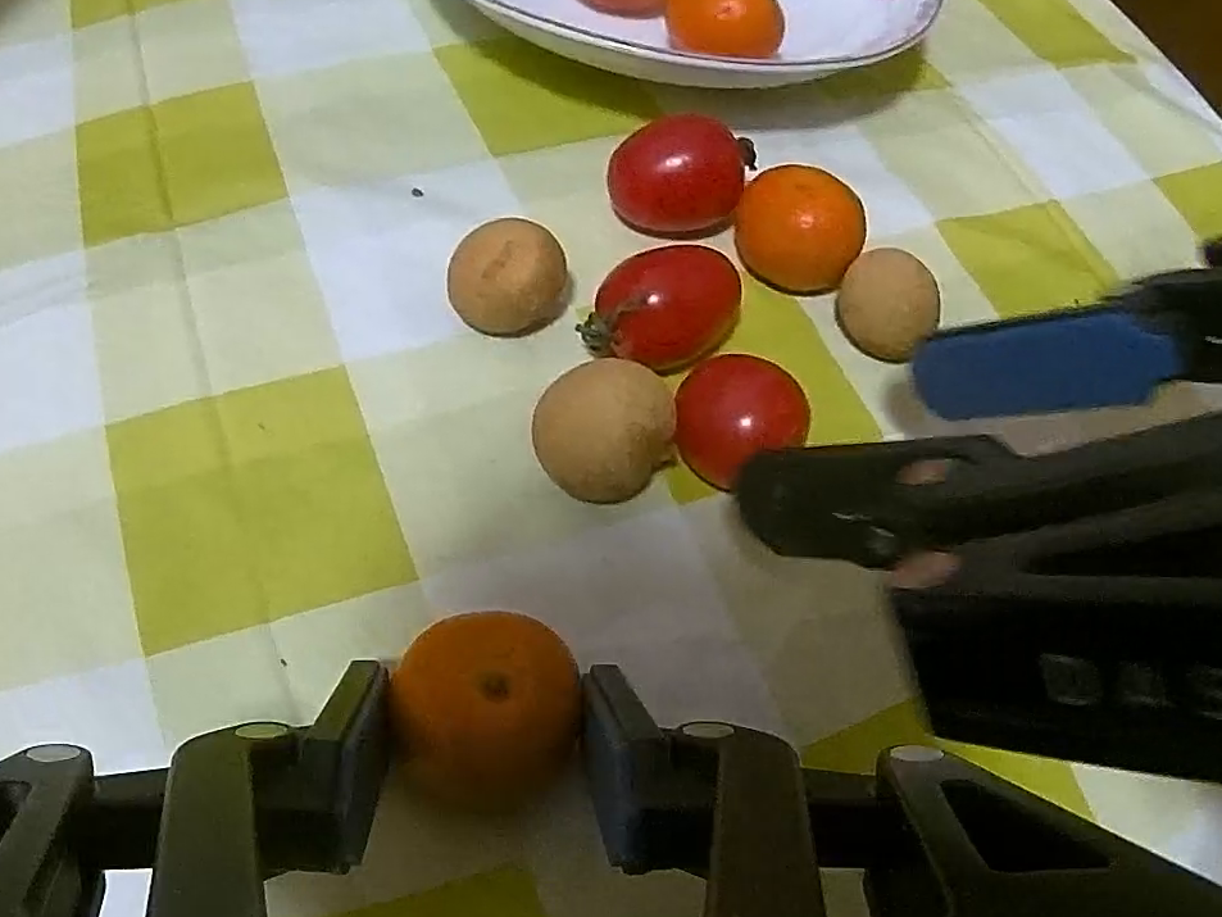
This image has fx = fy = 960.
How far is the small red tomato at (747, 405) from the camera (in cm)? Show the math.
Real span ≈ 2.8 cm
Endpoints: (679, 449), (791, 377)
Span in pixels = √((791 - 679)² + (449 - 377)²) = 133 px
Depth = focal length × real span / span in pixels = 960 × 2.8 / 133 = 20.2 cm
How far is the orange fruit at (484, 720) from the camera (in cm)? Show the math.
Real span ≈ 3.1 cm
Endpoints: (484, 612), (484, 809)
Span in pixels = 809 - 612 = 197 px
Depth = focal length × real span / span in pixels = 960 × 3.1 / 197 = 15.1 cm
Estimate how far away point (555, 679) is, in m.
0.146
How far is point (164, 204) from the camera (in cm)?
23.8
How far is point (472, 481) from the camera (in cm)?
20.0
